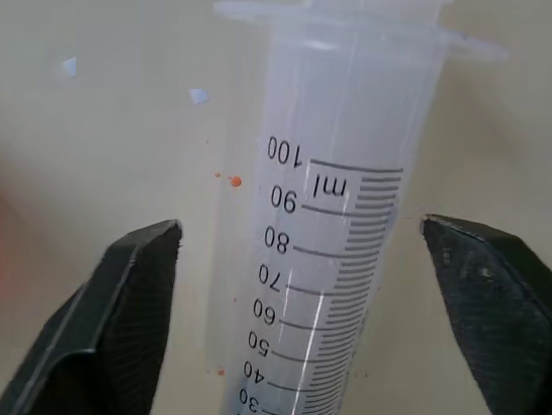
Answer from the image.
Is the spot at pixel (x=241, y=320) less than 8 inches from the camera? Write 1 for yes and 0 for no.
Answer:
1
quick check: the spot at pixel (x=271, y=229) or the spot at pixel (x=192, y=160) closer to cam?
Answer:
The spot at pixel (x=271, y=229).
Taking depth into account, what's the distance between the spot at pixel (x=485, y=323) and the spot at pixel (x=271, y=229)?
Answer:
1.8 inches.
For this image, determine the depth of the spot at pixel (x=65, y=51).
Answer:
4.3 inches.
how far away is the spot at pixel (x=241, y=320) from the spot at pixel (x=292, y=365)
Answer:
0.7 inches.
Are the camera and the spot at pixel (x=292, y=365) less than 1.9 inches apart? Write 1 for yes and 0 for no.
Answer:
0
